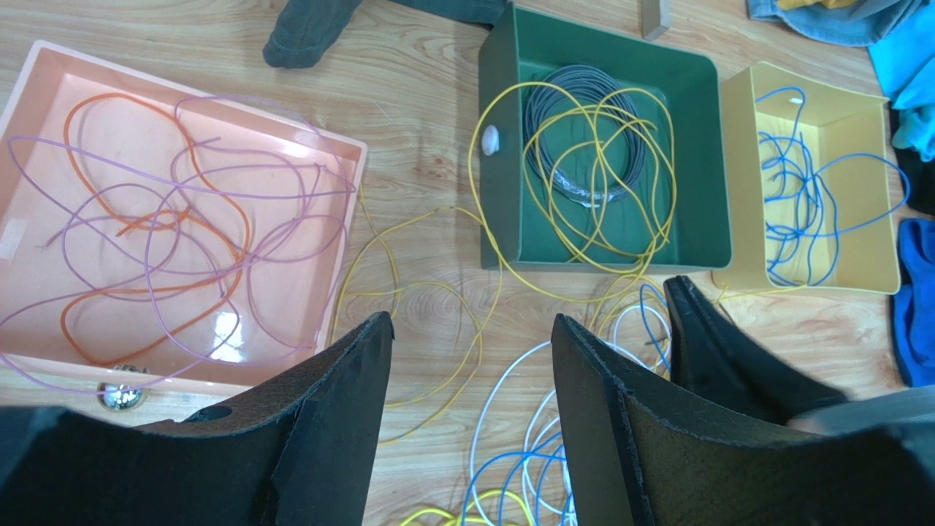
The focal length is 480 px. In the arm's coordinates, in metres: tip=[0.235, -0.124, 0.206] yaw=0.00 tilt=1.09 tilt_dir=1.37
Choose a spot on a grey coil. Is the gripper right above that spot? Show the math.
Grey coil: pixel (582, 79)
Where the gripper would land: (373, 340)
Gap right in the picture ≈ 0.162 m
Gap up in the picture ≈ 0.223 m
Picture right, in the arm's axes = (cos(yaw), sin(yaw)) = (cos(0.00), sin(0.00)) = (1.000, 0.000)
Picture up, in the arm's axes = (-sin(yaw), cos(yaw)) = (0.000, 1.000)
Move = gap right · picture right + gap up · picture up = 0.162 · (1.000, 0.000) + 0.223 · (0.000, 1.000) = (0.162, 0.223) m
Target = tip + move = (0.235, -0.124) + (0.162, 0.223) = (0.397, 0.099) m
Length of the move = √(0.162² + 0.223²) = 0.276 m
Lined up (within 0.02 m)? 0.276 ≥ 0.02, so no
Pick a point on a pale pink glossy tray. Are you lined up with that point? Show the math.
Pale pink glossy tray: pixel (128, 134)
Where the gripper would land: (373, 340)
Gap right in the picture ≈ -0.158 m
Gap up in the picture ≈ 0.122 m
Picture right, in the arm's axes = (cos(yaw), sin(yaw)) = (cos(0.00), sin(0.00)) = (1.000, 0.000)
Picture up, in the arm's axes = (-sin(yaw), cos(yaw)) = (0.000, 1.000)
Move = gap right · picture right + gap up · picture up = -0.158 · (1.000, 0.000) + 0.122 · (0.000, 1.000) = (-0.158, 0.122) m
Target = tip + move = (0.235, -0.124) + (-0.158, 0.122) = (0.077, -0.002) m
Length of the move = √((-0.158)² + 0.122²) = 0.200 m
Lined up (within 0.02 m)? 0.200 ≥ 0.02, so no
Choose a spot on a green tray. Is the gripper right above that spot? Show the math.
Green tray: pixel (537, 42)
Where the gripper would land: (373, 340)
Gap right in the picture ≈ 0.111 m
Gap up in the picture ≈ 0.234 m
Picture right, in the arm's axes = (cos(yaw), sin(yaw)) = (cos(0.00), sin(0.00)) = (1.000, 0.000)
Picture up, in the arm's axes = (-sin(yaw), cos(yaw)) = (0.000, 1.000)
Move = gap right · picture right + gap up · picture up = 0.111 · (1.000, 0.000) + 0.234 · (0.000, 1.000) = (0.111, 0.234) m
Target = tip + move = (0.235, -0.124) + (0.111, 0.234) = (0.346, 0.110) m
Length of the move = √(0.111² + 0.234²) = 0.259 m
Lined up (within 0.02 m)? 0.259 ≥ 0.02, so no
